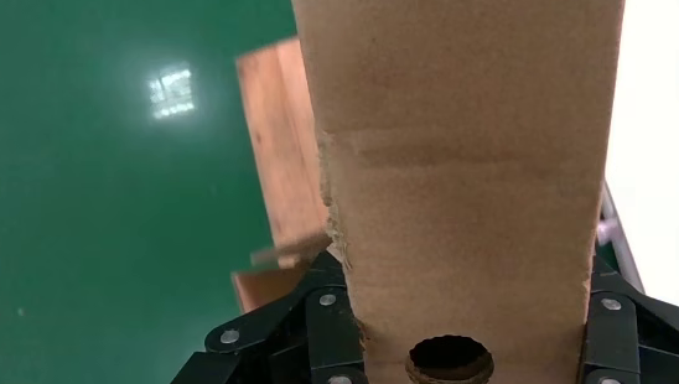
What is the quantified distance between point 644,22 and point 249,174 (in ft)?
1.672

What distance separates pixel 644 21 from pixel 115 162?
69.8 cm

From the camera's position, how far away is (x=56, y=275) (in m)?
0.797

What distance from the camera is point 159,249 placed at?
0.751 metres

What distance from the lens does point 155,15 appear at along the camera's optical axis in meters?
0.793

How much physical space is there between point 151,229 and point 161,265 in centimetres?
5.1

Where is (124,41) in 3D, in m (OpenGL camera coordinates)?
(-0.295, 0.208, -0.804)

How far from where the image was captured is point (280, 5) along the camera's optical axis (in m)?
0.734

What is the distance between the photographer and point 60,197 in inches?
31.84

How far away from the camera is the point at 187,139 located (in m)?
0.756

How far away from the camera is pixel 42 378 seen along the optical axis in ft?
2.578

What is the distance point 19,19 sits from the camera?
2.832 feet

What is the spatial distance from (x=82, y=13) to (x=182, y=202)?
1.055 ft

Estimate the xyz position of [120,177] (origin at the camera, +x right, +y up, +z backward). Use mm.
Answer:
(-295, 18, -782)

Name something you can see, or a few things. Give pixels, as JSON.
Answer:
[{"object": "box", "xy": [460, 144]}]
